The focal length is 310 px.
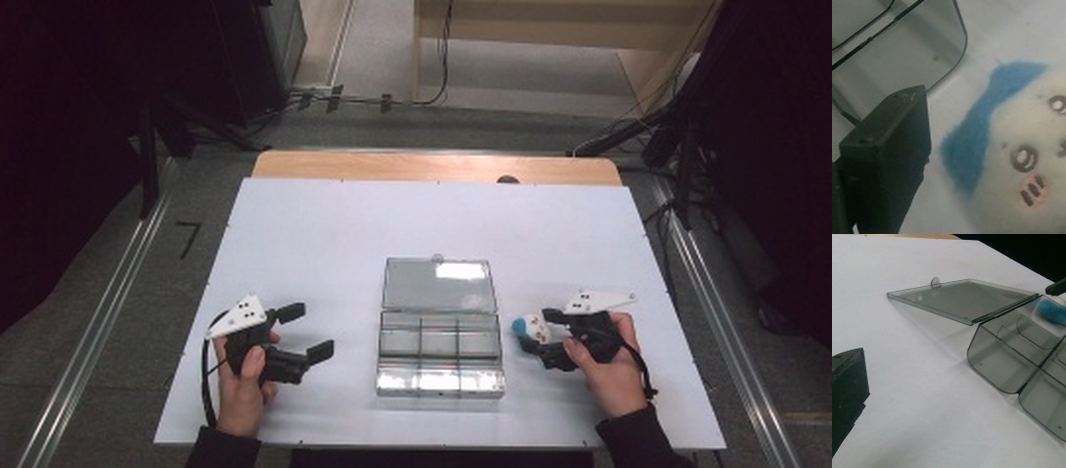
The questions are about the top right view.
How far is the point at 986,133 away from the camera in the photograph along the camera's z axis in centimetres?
9.7

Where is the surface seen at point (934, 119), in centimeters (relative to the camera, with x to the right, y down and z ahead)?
(-0.6, 0.1, 14.0)

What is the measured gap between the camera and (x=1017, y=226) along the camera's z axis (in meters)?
0.092

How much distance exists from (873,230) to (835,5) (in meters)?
0.154

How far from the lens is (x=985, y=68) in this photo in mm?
144

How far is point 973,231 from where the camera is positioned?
0.114 meters

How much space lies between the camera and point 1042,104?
9.3 centimetres

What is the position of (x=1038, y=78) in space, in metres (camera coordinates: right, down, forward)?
(0.030, -0.013, 0.100)

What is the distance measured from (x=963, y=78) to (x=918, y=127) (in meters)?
0.058

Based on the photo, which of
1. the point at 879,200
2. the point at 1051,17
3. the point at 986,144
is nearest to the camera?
the point at 879,200

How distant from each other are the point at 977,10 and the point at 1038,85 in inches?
3.12

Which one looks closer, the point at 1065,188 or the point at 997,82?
the point at 1065,188

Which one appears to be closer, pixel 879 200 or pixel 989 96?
pixel 879 200

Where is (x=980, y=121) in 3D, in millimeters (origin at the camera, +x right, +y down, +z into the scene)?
(11, 2, 100)

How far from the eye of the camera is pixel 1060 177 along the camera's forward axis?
0.281 ft

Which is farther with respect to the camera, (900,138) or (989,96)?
(989,96)

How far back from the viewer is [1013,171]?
92 mm

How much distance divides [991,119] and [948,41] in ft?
0.229

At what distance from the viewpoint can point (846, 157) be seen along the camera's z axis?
2.86 inches

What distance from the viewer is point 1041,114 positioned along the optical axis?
0.301 feet

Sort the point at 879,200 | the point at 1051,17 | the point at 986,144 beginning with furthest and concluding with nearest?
1. the point at 1051,17
2. the point at 986,144
3. the point at 879,200

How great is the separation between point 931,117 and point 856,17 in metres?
0.082
